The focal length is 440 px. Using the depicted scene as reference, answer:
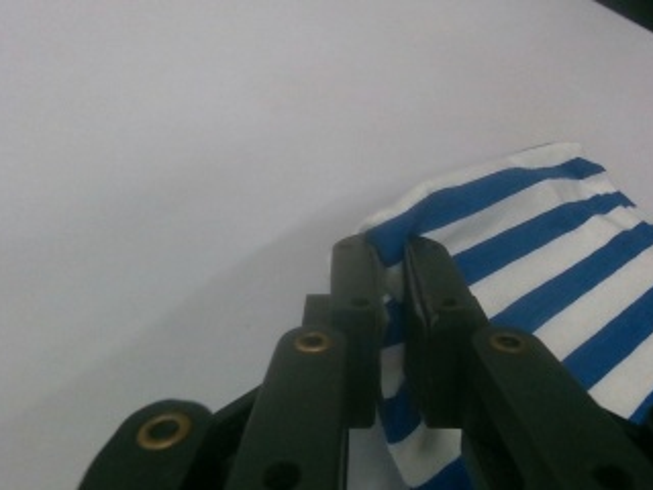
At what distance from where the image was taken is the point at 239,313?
0.128 m

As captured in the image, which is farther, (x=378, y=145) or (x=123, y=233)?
(x=378, y=145)

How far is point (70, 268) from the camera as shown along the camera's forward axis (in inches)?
5.03

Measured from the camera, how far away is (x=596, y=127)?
22.9 cm

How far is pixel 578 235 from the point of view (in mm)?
170

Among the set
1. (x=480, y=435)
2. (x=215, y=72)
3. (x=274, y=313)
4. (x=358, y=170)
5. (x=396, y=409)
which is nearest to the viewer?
(x=480, y=435)

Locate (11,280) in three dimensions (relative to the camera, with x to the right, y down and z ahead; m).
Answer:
(-0.085, 0.010, 0.122)

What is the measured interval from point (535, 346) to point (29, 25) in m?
0.228

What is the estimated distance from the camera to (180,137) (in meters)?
0.167

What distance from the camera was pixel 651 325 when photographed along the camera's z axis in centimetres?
14.9

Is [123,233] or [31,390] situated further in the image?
[123,233]

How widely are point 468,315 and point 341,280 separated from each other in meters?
0.026

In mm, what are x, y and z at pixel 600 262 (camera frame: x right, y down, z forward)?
(105, 7, 165)

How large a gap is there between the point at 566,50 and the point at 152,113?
0.259 metres

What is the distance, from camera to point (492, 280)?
14.6cm

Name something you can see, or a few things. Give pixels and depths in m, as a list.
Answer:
- striped cloth (564, 266): 0.160 m

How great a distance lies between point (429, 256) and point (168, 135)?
0.379 feet

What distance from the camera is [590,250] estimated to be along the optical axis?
16.7 cm
